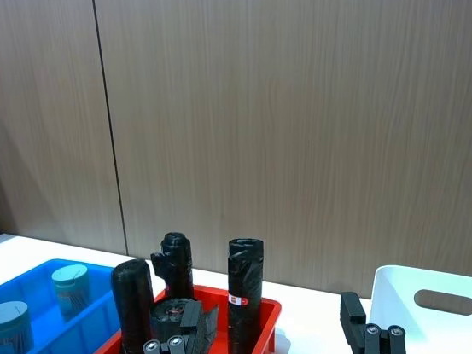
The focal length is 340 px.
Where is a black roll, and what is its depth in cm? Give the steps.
Position in the image: (246, 252)
Edges: (229, 300), (260, 300)
Size in the image = 260 - 229 = 31 px
True size ≈ 4.1 cm
Distance from the camera = focal length · true size / size in the image = 340 · 4.1 / 31 = 45.0 cm
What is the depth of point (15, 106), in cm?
70.7
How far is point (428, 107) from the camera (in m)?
0.483
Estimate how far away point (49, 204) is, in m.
0.766
